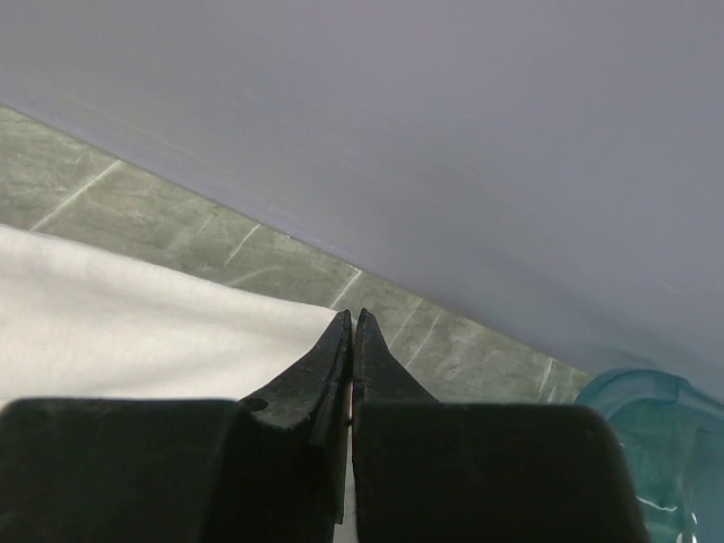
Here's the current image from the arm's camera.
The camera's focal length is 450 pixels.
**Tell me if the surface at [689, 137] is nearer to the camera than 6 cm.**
no

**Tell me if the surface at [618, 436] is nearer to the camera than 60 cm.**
yes

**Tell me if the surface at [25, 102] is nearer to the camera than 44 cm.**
yes

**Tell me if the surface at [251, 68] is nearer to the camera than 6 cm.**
no

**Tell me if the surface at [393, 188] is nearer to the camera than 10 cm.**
no

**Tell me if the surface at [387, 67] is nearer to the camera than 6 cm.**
no

